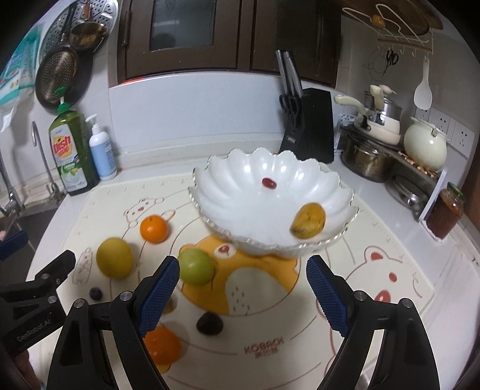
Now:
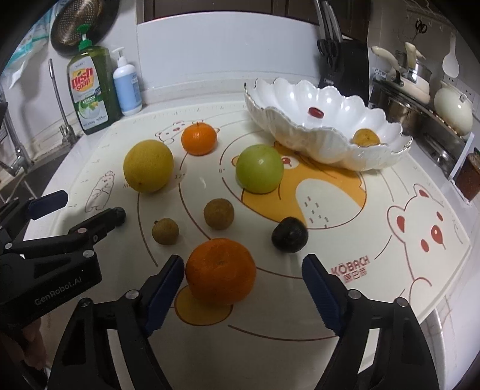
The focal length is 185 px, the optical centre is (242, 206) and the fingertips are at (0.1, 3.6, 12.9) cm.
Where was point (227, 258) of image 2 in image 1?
[158, 340]
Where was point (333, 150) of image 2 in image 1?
[257, 250]
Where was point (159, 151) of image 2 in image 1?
[119, 252]
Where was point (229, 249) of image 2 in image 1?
[160, 335]
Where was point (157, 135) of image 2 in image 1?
[125, 214]
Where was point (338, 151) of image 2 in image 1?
[262, 250]
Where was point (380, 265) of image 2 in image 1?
[295, 344]
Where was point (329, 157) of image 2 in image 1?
[257, 253]
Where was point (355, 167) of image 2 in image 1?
[288, 257]
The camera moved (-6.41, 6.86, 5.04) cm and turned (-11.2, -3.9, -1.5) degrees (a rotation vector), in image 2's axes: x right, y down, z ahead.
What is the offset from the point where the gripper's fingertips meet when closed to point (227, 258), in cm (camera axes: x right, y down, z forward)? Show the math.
Match in image 1: (158, 340)
Lens distortion: too large to triangulate
Depth by eye ≈ 10.6 cm
Right of the camera = (x − centre x) × depth ÷ focal length = (227 − 242) × 10.6 ÷ 185 = -0.9 cm
Down from the camera = (y − centre y) × depth ÷ focal length = (258 − 206) × 10.6 ÷ 185 = 3.0 cm
From the fingertips = (right, down, depth) − fingertips = (-0.9, 3.0, 10.6) − (0.1, 3.6, 12.9) = (-1.0, -0.6, -2.3) cm
Between the fingers? maybe
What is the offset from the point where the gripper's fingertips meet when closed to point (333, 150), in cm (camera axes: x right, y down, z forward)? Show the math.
Match in image 1: (257, 250)
Lens distortion: too large to triangulate
Depth by eye ≈ 16.8 cm
Right of the camera ≈ 9.4 cm
Down from the camera ≈ -5.7 cm
From the fingertips = (right, down, depth) − fingertips = (9.4, -5.7, 16.8) − (0.1, 3.6, 12.9) = (9.3, -9.3, 3.9) cm
Between the fingers? no
